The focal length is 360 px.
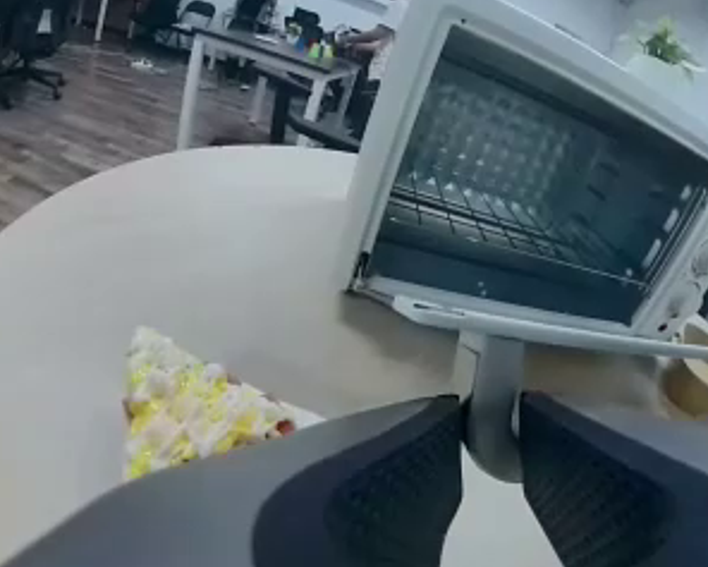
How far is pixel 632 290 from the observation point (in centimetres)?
33.6

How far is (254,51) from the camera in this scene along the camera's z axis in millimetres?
1657

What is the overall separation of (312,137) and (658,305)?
780mm

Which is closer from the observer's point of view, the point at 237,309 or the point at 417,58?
the point at 417,58

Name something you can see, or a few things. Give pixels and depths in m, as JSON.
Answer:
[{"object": "handle", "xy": [491, 379], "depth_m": 0.104}]

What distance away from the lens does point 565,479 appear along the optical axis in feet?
0.27

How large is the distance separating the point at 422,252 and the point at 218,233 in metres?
0.21

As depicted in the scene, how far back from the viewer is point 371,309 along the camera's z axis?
0.34 m

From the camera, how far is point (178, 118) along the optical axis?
8.453 feet

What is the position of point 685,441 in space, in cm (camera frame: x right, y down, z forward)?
(6.9, 4.0, 5.7)

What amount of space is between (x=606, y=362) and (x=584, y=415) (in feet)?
1.06

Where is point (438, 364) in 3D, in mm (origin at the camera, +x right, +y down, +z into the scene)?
(67, 68, 294)

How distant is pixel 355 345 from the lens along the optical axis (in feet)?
0.98

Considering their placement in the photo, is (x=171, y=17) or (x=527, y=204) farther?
(x=171, y=17)

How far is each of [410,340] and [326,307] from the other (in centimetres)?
7.8

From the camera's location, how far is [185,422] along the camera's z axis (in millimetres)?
145

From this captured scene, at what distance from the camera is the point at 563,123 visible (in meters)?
0.43
